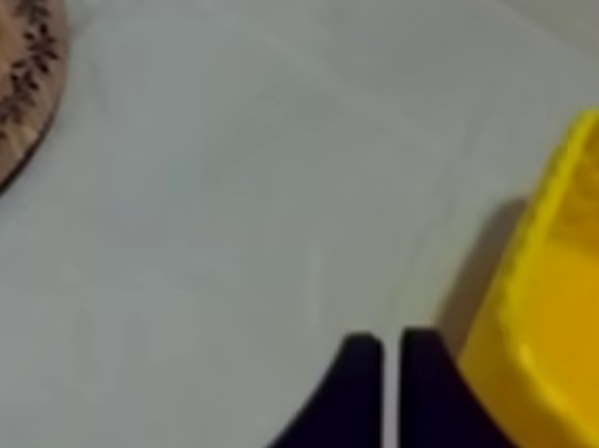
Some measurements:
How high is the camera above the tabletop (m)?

0.333 m

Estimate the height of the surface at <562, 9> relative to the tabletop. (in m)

0.020 m

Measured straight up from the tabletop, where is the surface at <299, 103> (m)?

0.000 m

